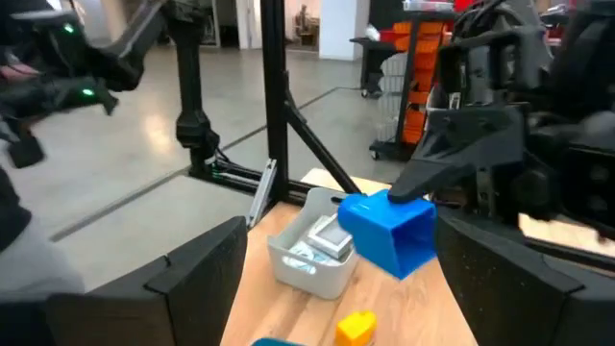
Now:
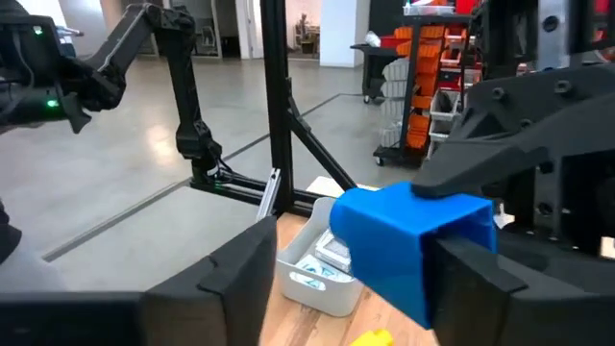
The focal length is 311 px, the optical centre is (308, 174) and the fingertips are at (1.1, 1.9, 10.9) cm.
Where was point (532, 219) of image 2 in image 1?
[477, 202]
